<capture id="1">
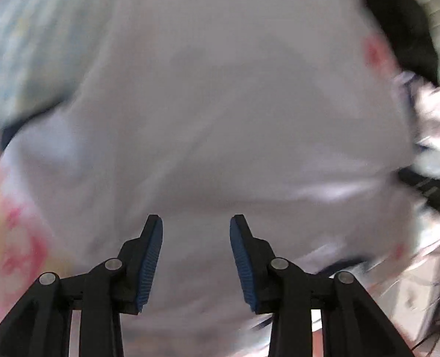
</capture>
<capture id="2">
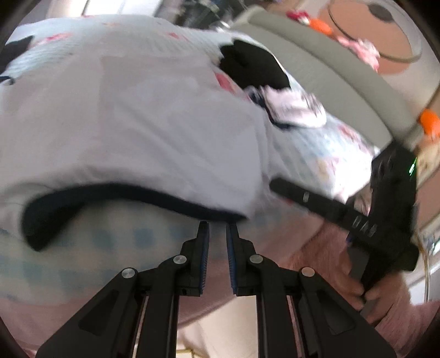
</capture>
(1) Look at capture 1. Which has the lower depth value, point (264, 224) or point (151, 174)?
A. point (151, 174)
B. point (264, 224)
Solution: A. point (151, 174)
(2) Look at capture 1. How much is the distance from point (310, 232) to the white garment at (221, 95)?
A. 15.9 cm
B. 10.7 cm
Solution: A. 15.9 cm
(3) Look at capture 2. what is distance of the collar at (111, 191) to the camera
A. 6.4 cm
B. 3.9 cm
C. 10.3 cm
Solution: C. 10.3 cm
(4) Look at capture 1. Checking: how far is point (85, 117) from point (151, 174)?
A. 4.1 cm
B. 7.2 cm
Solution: B. 7.2 cm
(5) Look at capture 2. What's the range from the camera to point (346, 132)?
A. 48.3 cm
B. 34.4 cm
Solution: A. 48.3 cm
